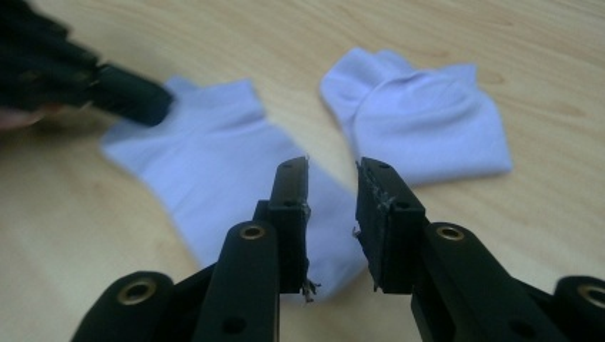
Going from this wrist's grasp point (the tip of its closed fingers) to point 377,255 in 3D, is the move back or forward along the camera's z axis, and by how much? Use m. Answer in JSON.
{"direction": "back", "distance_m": 0.032}

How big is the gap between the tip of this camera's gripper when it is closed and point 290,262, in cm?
4.0

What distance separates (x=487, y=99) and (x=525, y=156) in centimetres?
4.2

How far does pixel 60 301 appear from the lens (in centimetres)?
14.9

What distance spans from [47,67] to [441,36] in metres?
0.251

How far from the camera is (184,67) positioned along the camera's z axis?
227mm

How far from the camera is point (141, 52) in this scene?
237 mm

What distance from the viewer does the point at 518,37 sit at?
9.19 inches

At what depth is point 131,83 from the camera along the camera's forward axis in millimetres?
175

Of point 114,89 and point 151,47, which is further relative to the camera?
point 151,47

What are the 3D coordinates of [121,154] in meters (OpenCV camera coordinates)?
(-0.108, -0.010, 0.185)

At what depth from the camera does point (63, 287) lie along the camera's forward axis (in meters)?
0.152

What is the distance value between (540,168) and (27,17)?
0.292m

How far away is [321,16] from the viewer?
0.826 feet

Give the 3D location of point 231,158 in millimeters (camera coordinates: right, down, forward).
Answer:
(-41, -7, 182)

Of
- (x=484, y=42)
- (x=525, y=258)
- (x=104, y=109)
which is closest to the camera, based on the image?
(x=525, y=258)

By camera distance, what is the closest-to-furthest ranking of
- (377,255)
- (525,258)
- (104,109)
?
(377,255) < (525,258) < (104,109)

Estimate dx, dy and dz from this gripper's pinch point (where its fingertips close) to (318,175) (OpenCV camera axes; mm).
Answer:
(1, -3, 65)

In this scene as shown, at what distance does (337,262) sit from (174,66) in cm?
18.2

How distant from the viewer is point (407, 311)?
0.466ft

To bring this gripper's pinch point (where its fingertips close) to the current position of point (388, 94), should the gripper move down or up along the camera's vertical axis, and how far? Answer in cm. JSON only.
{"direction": "up", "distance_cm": 5.4}

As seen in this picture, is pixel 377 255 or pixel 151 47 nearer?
pixel 377 255

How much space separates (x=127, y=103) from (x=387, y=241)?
6.62 inches

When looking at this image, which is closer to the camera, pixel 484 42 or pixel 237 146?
pixel 237 146

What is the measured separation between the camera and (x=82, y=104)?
16.3 centimetres

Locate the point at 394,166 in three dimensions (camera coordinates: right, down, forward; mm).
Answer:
(49, -2, 165)
